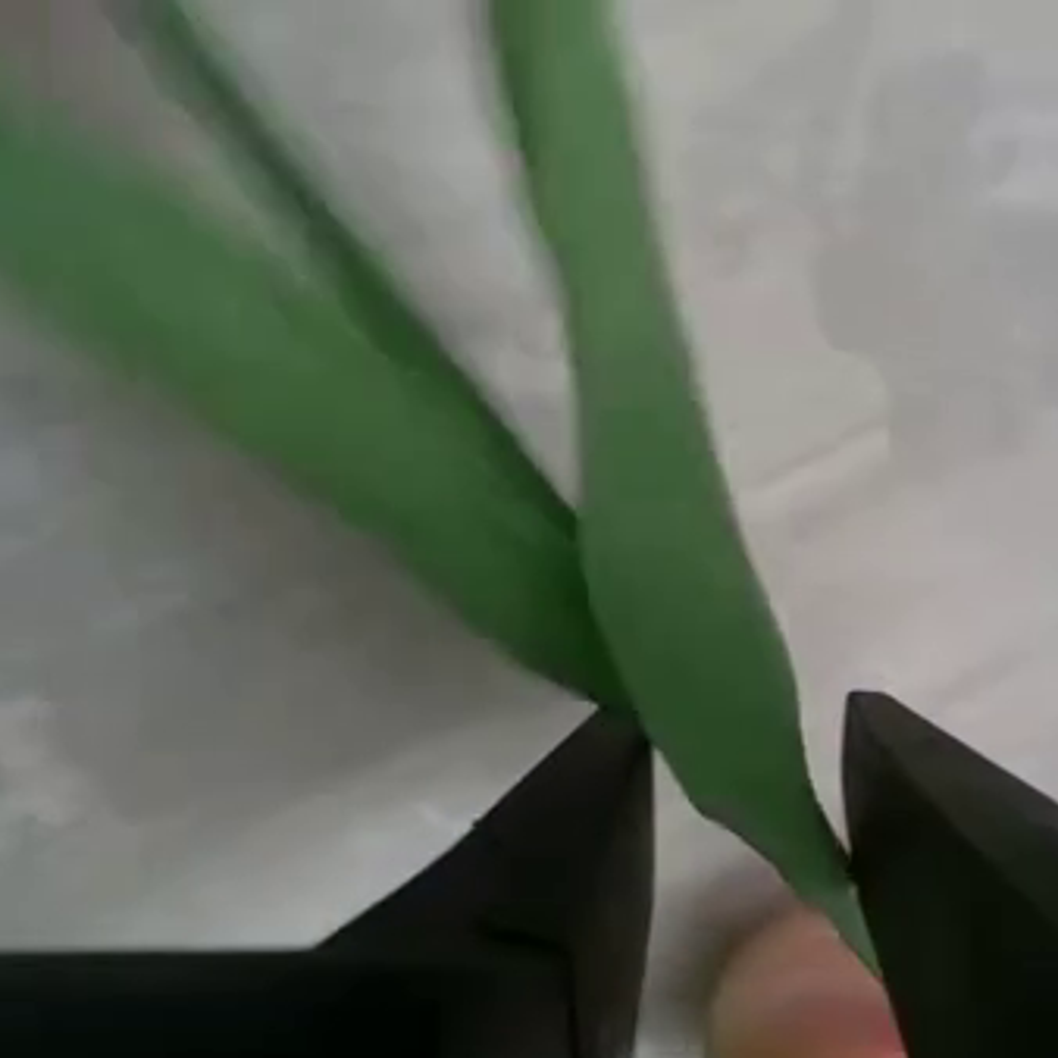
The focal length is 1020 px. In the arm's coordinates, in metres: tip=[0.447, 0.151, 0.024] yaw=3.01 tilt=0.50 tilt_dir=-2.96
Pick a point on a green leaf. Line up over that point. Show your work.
Green leaf: at (633, 611)
Where the gripper would land: (664, 689)
Offset right in the image ≈ -0.006 m
Offset up in the image ≈ 0.011 m
Image right, in the arm's axes = (cos(yaw), sin(yaw)) = (cos(3.01), sin(3.01)) = (-0.991, 0.131)
Image up, in the arm's axes = (-sin(yaw), cos(yaw)) = (-0.131, -0.991)
Move = offset right · image right + offset up · image up = -0.006 · (-0.991, 0.131) + 0.011 · (-0.131, -0.991) = (0.005, -0.012) m
New position = tip + move = (0.447, 0.151) + (0.005, -0.012) = (0.452, 0.139) m
Length of the move = √(0.005² + (-0.012)²) = 0.013 m
Lined up already (within 0.02 m)? 0.013 < 0.02, so yes
